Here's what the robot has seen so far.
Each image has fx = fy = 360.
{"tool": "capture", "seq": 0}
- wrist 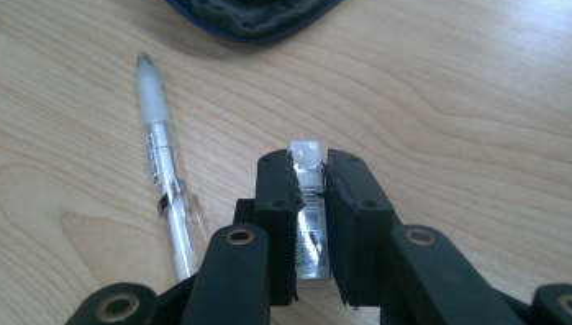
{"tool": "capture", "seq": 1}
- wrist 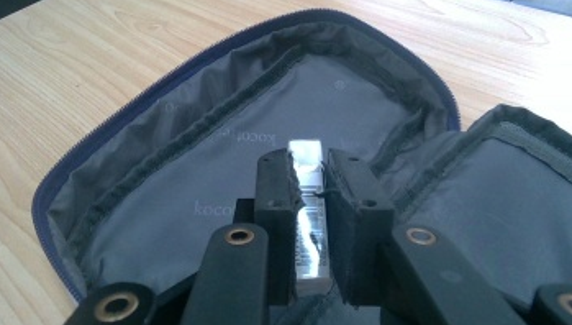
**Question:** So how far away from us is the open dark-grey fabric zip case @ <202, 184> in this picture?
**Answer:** 19.6 centimetres.

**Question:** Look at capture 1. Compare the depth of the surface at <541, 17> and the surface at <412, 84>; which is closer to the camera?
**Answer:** The surface at <412, 84>.

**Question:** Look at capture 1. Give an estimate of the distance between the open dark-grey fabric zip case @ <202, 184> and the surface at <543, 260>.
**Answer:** 16.2 centimetres.

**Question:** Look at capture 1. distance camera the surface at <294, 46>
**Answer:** 24.2 centimetres.

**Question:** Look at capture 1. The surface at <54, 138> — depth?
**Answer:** 24.7 centimetres.

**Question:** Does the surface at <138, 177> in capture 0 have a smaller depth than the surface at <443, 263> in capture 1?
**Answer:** No.

